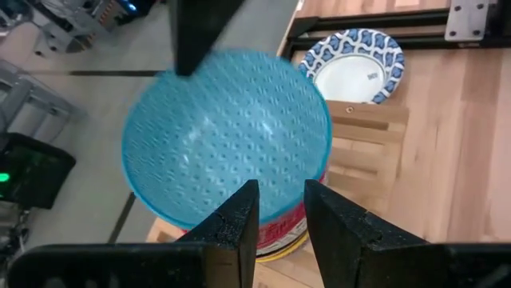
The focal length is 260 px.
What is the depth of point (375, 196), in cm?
23.9
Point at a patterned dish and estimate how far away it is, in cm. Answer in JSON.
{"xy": [352, 64], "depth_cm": 51.0}
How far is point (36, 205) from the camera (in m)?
2.17
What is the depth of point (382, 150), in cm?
25.5
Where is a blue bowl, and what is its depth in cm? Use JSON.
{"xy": [227, 126], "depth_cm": 18.6}
